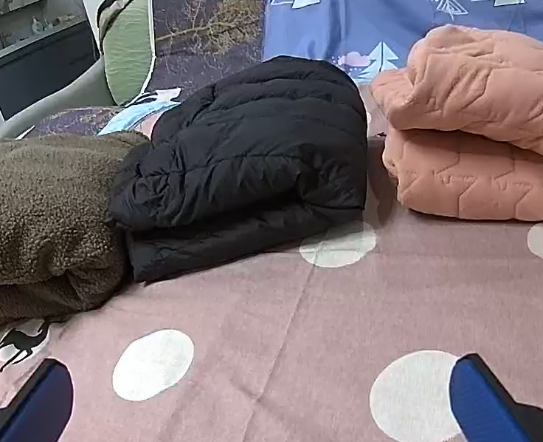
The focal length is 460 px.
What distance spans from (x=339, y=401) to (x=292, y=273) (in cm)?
14.4

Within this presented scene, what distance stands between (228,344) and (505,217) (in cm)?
26.6

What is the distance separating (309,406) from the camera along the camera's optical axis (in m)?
0.272

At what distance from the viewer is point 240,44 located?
1.345 meters

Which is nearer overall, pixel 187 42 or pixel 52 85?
pixel 187 42

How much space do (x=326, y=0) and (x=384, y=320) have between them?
1.115 metres

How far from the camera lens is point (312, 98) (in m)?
0.491

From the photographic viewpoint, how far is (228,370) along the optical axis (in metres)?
0.315

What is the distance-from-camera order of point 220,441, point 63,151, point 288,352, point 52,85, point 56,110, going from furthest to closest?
point 52,85
point 56,110
point 63,151
point 288,352
point 220,441

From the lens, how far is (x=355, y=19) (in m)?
1.173

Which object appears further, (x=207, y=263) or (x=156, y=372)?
(x=207, y=263)

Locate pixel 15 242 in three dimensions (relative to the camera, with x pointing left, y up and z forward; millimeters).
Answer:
(252, -20, 396)

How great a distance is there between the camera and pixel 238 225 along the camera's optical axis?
16.39 inches

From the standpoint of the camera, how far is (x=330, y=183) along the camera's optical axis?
400mm

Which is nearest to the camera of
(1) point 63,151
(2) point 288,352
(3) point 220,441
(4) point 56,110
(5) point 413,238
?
(3) point 220,441

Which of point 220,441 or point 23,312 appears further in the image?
point 23,312

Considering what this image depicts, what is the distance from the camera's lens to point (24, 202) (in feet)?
1.339

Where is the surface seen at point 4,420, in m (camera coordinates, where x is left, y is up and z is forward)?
(0.058, -0.043, 0.079)

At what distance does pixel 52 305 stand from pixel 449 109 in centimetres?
43.7

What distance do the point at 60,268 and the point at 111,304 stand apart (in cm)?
6.4

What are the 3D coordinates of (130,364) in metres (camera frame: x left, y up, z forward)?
(0.113, -0.114, 0.341)

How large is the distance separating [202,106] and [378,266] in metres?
0.313

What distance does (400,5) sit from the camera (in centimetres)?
111.1
